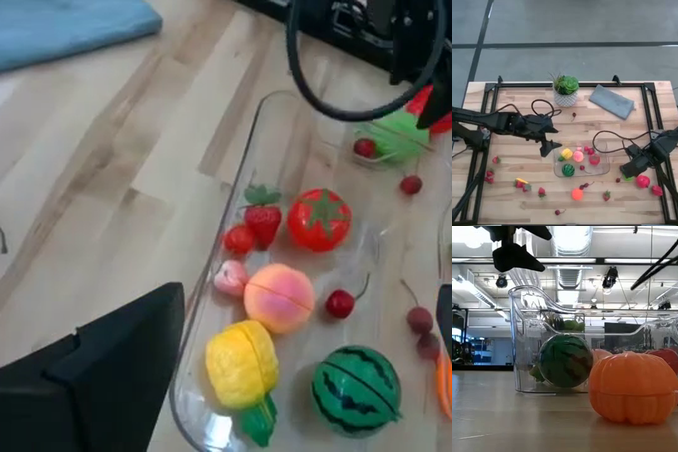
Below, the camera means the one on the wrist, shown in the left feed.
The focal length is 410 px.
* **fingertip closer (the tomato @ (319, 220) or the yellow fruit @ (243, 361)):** the yellow fruit
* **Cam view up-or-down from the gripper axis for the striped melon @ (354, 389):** down
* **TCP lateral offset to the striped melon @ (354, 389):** 4 centimetres to the right
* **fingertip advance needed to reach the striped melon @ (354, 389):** 12 centimetres
